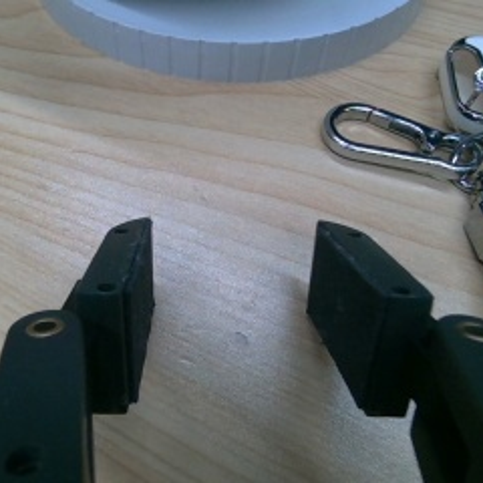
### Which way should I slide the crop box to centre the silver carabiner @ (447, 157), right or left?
right

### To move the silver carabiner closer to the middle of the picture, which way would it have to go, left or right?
left

